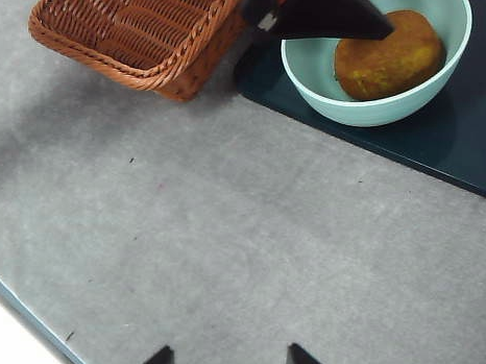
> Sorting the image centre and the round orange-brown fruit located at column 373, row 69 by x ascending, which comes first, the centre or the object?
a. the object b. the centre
b
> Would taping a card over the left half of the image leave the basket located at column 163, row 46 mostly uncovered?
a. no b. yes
a
